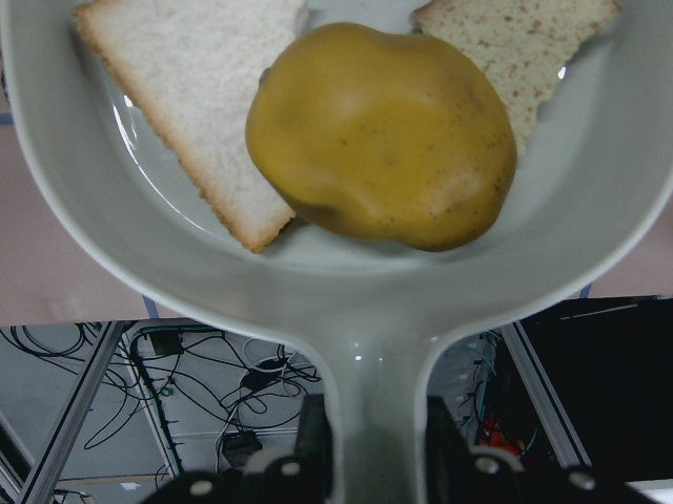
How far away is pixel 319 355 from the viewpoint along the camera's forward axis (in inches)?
5.82

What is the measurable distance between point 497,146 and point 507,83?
49 millimetres

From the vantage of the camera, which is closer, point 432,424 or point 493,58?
point 432,424

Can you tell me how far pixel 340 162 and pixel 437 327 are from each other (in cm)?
6.1

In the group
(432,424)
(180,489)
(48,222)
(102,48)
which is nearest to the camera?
(180,489)

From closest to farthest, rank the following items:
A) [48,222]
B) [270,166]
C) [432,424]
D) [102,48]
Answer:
[432,424]
[270,166]
[102,48]
[48,222]

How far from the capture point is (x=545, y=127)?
0.201 metres

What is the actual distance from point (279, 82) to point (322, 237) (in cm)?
6.8

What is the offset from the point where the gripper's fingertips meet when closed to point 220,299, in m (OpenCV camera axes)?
(-0.052, -0.042, 0.005)

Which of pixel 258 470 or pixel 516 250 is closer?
pixel 258 470

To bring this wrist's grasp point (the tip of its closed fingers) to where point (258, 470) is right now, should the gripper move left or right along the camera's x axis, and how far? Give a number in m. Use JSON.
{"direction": "left", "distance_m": 0.030}

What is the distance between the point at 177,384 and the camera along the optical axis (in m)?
1.595

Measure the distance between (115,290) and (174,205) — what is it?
13.77 inches

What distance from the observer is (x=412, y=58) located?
0.509ft

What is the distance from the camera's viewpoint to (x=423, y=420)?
135 mm

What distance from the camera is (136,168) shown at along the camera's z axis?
19.6 cm

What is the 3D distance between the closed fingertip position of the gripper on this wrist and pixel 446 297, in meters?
0.052

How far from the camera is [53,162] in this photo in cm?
15.3

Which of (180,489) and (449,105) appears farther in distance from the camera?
(449,105)

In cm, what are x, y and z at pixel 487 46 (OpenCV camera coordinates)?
(5.9, -8.1, 19.3)

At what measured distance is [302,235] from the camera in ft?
0.667

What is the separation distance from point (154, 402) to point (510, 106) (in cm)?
168.8

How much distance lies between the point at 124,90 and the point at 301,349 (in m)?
0.120

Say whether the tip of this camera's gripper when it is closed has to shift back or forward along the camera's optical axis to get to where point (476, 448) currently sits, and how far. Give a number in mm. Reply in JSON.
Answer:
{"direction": "back", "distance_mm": 37}

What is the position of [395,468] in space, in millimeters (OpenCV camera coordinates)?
(15, 58, 131)

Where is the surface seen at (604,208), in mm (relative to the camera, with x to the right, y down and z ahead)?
(95, -16, 175)

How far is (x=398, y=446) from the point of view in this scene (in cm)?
13.4
